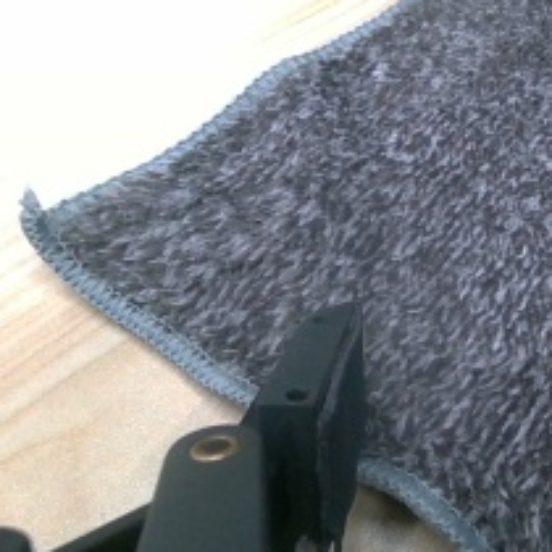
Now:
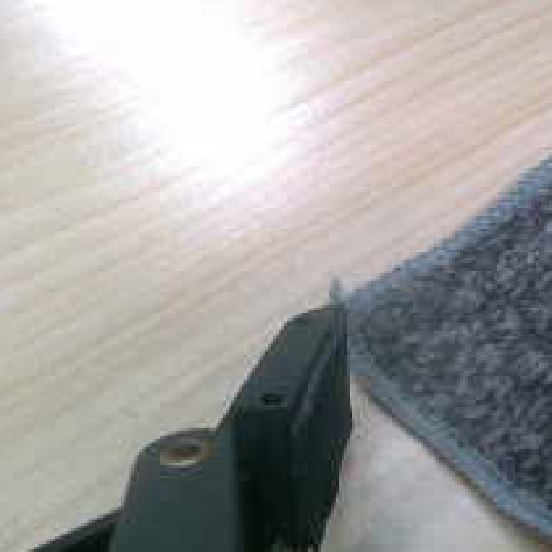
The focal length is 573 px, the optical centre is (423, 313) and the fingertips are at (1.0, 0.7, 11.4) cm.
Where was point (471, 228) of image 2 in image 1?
[196, 136]
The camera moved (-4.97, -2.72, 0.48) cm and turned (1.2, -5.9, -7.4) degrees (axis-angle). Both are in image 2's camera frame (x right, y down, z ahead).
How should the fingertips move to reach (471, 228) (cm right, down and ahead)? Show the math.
Match in image 1: (196, 136)
Lens distortion: small
Without the rotation = (196, 136) rotated by (-1.2, 5.9, 7.4) degrees = (285, 132)
Disparity in x = 285 − 471 = -186 px
Pixels from centre = 285 − 423 = -138 px
Depth = (focal length × move right − pixels from centre × move ahead) ÷ disparity = (573 × (-4.97) − (-138) × 0.48) ÷ (-186) = (-2847.81 − (-66.24)) ÷ (-186) = -2781.57 ÷ (-186) = 15.0 cm
Right of the camera = (x − centre x) × depth ÷ focal length = (471 − 423) × 15.0 ÷ 573 = 1.3 cm
Down from the camera = (y − centre y) × depth ÷ focal length = (228 − 313) × 15.0 ÷ 573 = -2.2 cm
From the fingertips = (right, down, depth) − fingertips = (1.3, -2.2, 15.0) − (1.0, 0.7, 11.4) = (0.3, -2.9, 3.6) cm
Would the fingertips close on that exact spot? no
